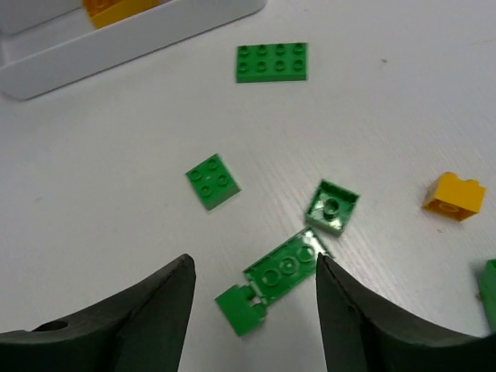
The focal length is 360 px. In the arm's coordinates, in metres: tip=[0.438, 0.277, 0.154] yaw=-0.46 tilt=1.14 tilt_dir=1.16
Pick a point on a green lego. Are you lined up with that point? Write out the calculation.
Green lego: pixel (264, 63)
Going straight down, the gripper lands at: (276, 287)
Gap right in the picture ≈ -0.010 m
Gap up in the picture ≈ 0.190 m
Picture right, in the arm's axes = (cos(yaw), sin(yaw)) = (cos(-0.46), sin(-0.46)) = (0.896, -0.444)
Picture up, in the arm's axes = (-sin(yaw), cos(yaw)) = (0.444, 0.896)
Move = gap right × picture right + gap up × picture up = -0.010 × (0.896, -0.444) + 0.190 × (0.444, 0.896) = (0.075, 0.175) m
New position = tip + move = (0.438, 0.277) + (0.075, 0.175) = (0.513, 0.452) m
Distance to move = √(0.075² + 0.175²) = 0.190 m
Lined up (within 0.02 m)? 0.190 ≥ 0.02, so no
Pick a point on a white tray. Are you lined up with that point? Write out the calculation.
White tray: pixel (63, 50)
Going straight down, the gripper lands at: (276, 287)
Gap right in the picture ≈ -0.184 m
Gap up in the picture ≈ 0.197 m
Picture right, in the arm's axes = (cos(yaw), sin(yaw)) = (cos(-0.46), sin(-0.46)) = (0.896, -0.444)
Picture up, in the arm's axes = (-sin(yaw), cos(yaw)) = (0.444, 0.896)
Move = gap right × picture right + gap up × picture up = -0.184 × (0.896, -0.444) + 0.197 × (0.444, 0.896) = (-0.077, 0.258) m
New position = tip + move = (0.438, 0.277) + (-0.077, 0.258) = (0.361, 0.535) m
Distance to move = √((-0.077)² + 0.258²) = 0.269 m
Lined up (within 0.02 m)? 0.269 ≥ 0.02, so no
